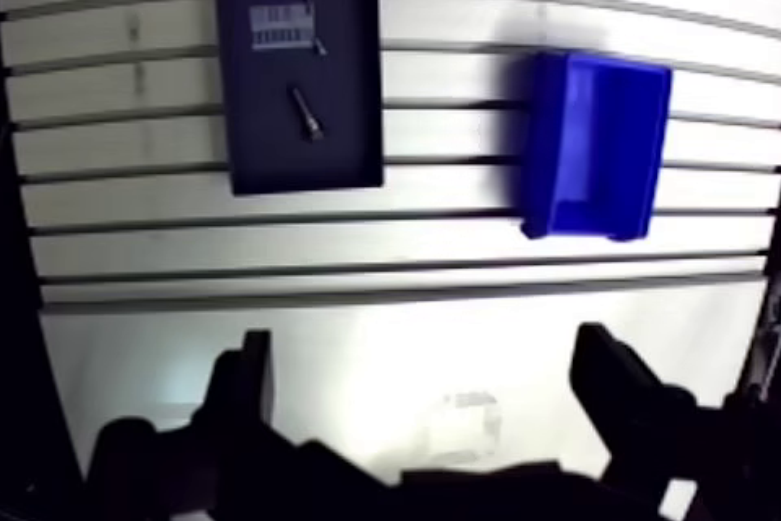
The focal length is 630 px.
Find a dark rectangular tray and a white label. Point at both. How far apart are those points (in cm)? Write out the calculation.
Dark rectangular tray: pixel (279, 155), depth ≈ 51.8 cm
White label: pixel (279, 26), depth ≈ 47.4 cm
Difference across the image ≈ 9.9 cm
Depth difference = 51.8 - 47.4 = 4.4 cm
Straight-line distance = √(difference across the image² + depth difference²) = √(9.9² + 4.4²) = 10.8 cm
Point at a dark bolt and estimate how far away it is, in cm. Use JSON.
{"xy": [306, 111], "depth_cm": 49.5}
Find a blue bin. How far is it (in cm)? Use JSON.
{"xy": [588, 144], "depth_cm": 53.0}
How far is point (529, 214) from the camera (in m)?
0.526
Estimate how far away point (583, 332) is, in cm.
16.2
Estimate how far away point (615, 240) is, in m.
0.526
